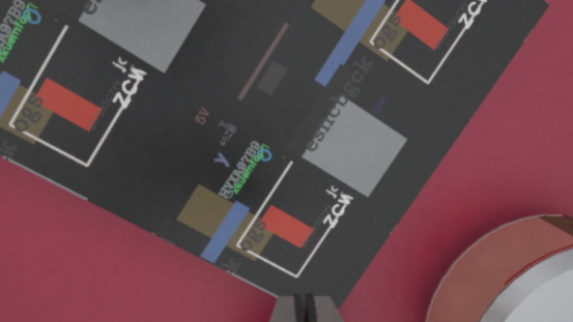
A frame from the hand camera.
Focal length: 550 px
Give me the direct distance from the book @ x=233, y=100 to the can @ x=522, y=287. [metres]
0.105 metres
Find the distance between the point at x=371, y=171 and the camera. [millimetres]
175 millimetres
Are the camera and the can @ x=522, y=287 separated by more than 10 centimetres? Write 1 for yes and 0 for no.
1
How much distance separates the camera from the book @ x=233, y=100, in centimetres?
16.0 centimetres
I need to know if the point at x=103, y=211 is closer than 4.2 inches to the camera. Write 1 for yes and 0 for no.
0
